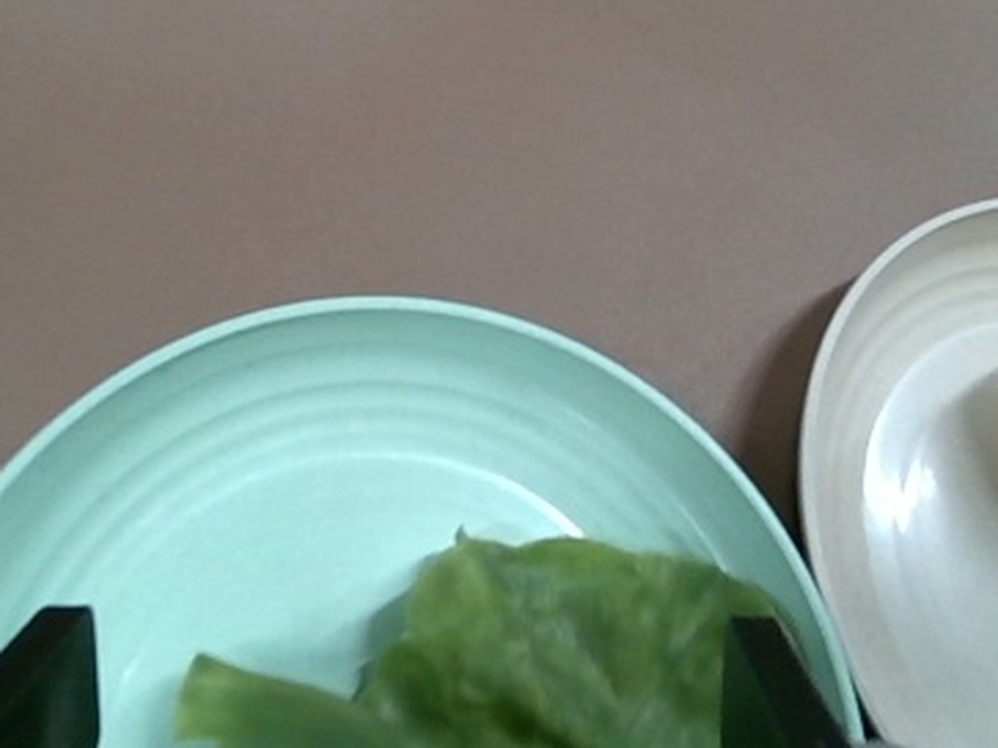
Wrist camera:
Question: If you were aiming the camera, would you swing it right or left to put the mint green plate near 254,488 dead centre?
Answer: left

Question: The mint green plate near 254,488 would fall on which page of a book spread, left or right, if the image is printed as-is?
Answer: left

